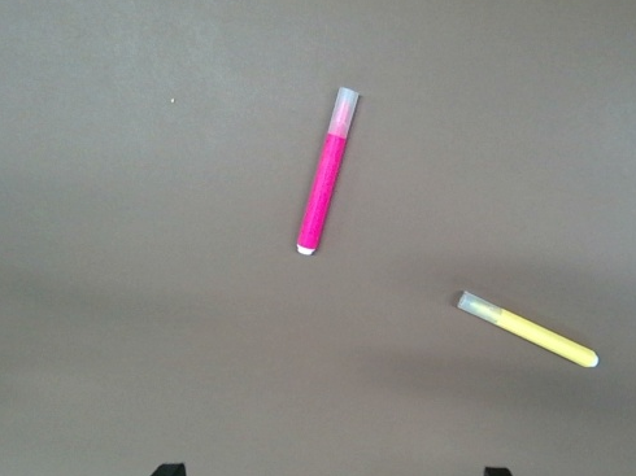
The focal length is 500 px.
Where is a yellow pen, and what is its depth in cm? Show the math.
Position in the image: (527, 330)
Edges: (459, 298), (598, 363)
Size in the image = sqrt((598 - 459)^2 + (363 - 298)^2) = 153 px
Real size ≈ 13.6 cm
Distance from the camera = focal length * real size / size in the image = 500 * 13.6 / 153 = 44.4 cm
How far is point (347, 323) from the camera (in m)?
0.439
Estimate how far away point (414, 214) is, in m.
0.415
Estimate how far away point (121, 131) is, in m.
0.400
